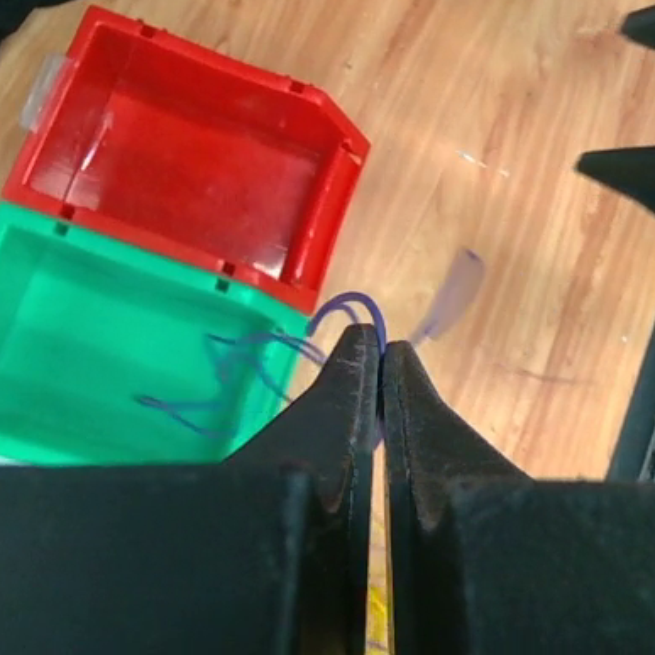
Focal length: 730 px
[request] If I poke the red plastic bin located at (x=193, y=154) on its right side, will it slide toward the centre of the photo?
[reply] no
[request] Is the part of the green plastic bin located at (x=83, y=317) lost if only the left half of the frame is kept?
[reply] no
